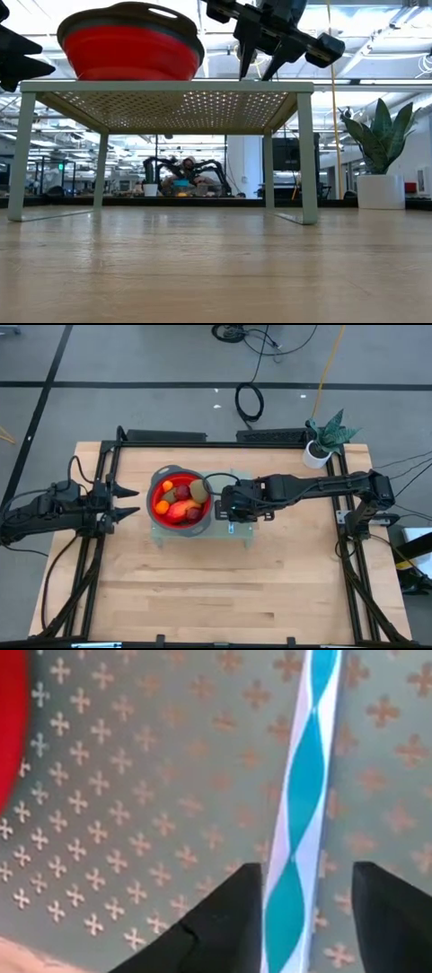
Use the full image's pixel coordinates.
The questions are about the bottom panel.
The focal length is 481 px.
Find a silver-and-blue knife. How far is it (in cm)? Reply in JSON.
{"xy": [309, 752], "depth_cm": 11.5}
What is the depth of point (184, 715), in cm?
12.6
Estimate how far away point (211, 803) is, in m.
0.129
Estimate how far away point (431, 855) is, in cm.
11.0
